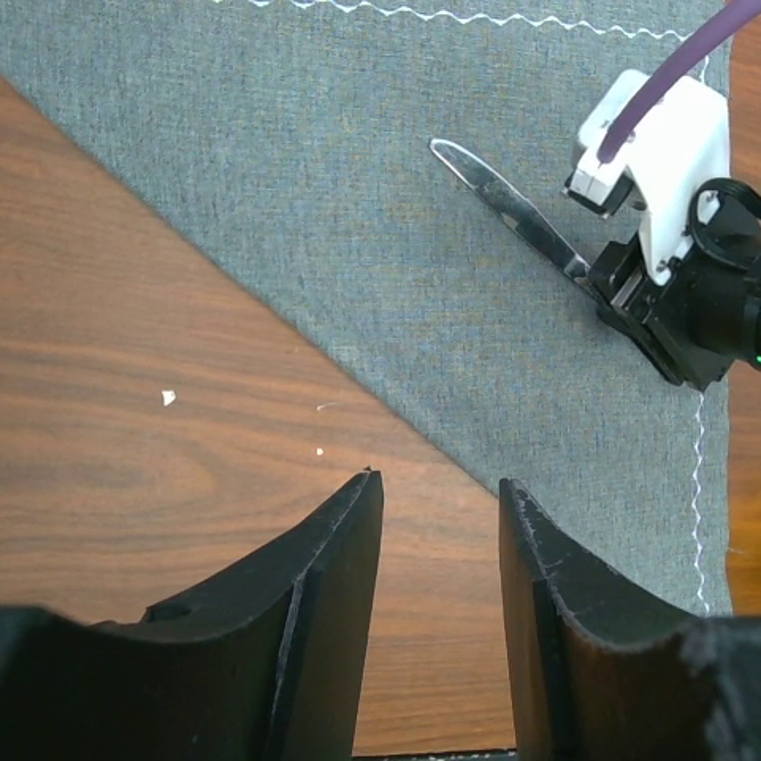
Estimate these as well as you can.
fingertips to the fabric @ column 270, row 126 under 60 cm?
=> Yes.
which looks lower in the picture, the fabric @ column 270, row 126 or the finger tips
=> The finger tips.
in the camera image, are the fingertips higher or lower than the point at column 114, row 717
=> Higher.
